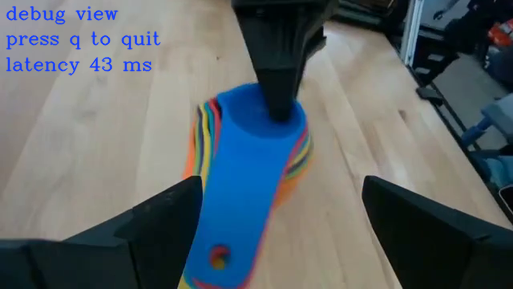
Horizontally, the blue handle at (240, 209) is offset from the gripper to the left.
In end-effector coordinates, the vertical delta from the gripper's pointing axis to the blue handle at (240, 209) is 1.0cm down.
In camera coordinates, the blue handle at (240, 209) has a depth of 11.5cm.
